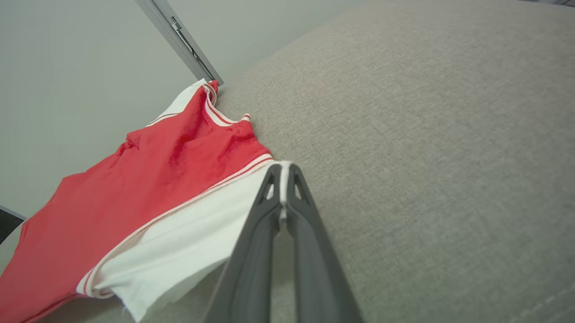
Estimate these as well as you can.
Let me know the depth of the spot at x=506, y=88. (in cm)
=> Somewhere near 14.7 centimetres.
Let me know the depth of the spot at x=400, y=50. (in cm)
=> Somewhere near 22.4 centimetres.
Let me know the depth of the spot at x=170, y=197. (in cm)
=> Somewhere near 21.3 centimetres.
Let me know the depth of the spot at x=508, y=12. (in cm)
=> Somewhere near 19.7 centimetres.
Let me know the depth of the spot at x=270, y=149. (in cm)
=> Somewhere near 20.4 centimetres.
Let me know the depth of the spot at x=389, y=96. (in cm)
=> Somewhere near 18.6 centimetres.
